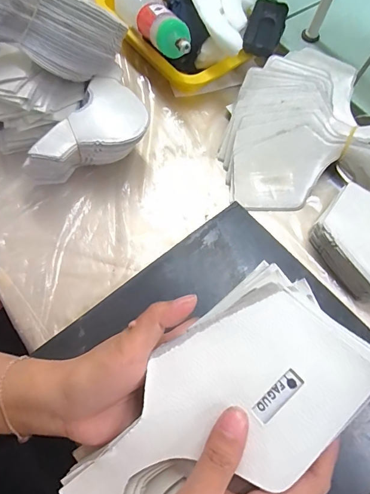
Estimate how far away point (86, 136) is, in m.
0.41
